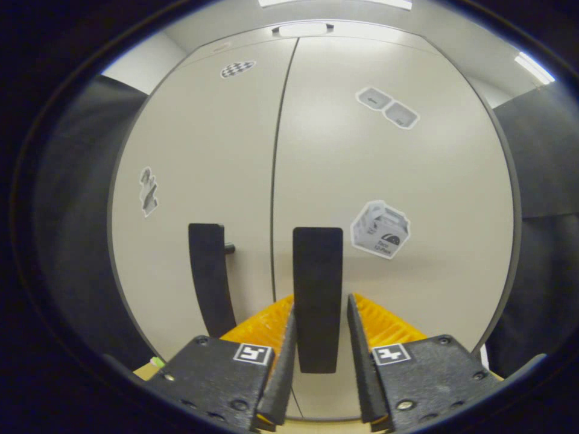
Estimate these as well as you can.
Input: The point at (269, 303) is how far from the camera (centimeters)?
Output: Approximately 15.1 cm
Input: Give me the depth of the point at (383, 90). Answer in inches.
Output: Approximately 5.6 in
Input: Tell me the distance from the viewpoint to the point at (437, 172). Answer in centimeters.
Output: Approximately 13.1 cm
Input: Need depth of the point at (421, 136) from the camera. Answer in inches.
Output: Approximately 5.3 in
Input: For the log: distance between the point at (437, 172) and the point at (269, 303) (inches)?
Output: Approximately 7.9 in
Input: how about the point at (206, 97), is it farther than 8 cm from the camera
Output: Yes
